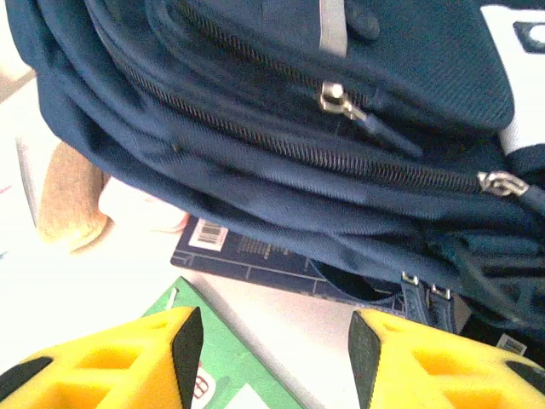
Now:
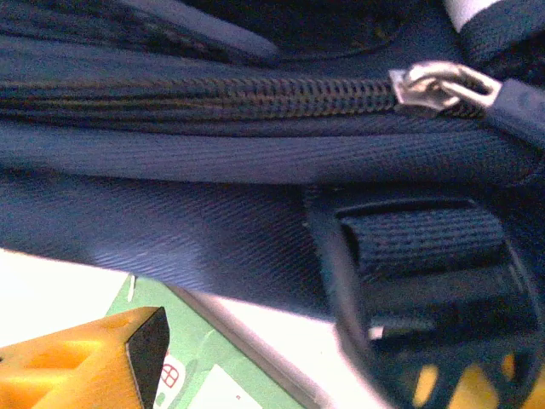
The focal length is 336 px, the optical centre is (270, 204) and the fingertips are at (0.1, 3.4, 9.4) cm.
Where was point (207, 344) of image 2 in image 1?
[240, 364]
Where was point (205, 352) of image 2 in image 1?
[238, 370]
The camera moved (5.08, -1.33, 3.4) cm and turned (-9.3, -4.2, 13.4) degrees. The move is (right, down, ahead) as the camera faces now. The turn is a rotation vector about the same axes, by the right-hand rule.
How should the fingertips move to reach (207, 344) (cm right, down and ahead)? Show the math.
Match in image 1: (240, 364)
Lens distortion: small
Without the rotation = (240, 364) rotated by (9.3, 4.2, -13.4) degrees = (295, 301)
Parallax in x = 295 - 207 = 88 px
Pixels from centre = 295 - 270 = 25 px
Depth = (focal length * move right - pixels from centre * move ahead) / parallax = (336 * 5.08 - 25 * 3.4) / 88 = (1706.88 - 85) / 88 = 1621.88 / 88 = 18.4 cm
Right of the camera = (x - centre x) * depth / focal length = (207 - 270) * 18.4 / 336 = -3.4 cm
Down from the camera = (y - centre y) * depth / focal length = (344 - 204) * 18.4 / 336 = 7.7 cm
From the fingertips = (right, down, depth) - fingertips = (-3.4, 7.7, 18.4) - (0.1, 3.4, 9.4) = (-3.5, 4.3, 9.0) cm
Between the fingers? no
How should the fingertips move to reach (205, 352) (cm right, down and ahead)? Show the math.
Match in image 1: (238, 370)
Lens distortion: small
Without the rotation = (238, 370) rotated by (9.3, 4.2, -13.4) degrees = (294, 307)
Parallax in x = 294 - 205 = 89 px
Pixels from centre = 294 - 270 = 24 px
Depth = (focal length * move right - pixels from centre * move ahead) / parallax = (336 * 5.08 - 24 * 3.4) / 89 = (1706.88 - 81.6) / 89 = 1625.28 / 89 = 18.3 cm
Right of the camera = (x - centre x) * depth / focal length = (205 - 270) * 18.3 / 336 = -3.5 cm
Down from the camera = (y - centre y) * depth / focal length = (352 - 204) * 18.3 / 336 = 8.1 cm
From the fingertips = (right, down, depth) - fingertips = (-3.5, 8.1, 18.3) - (0.1, 3.4, 9.4) = (-3.6, 4.7, 8.9) cm
Between the fingers? no
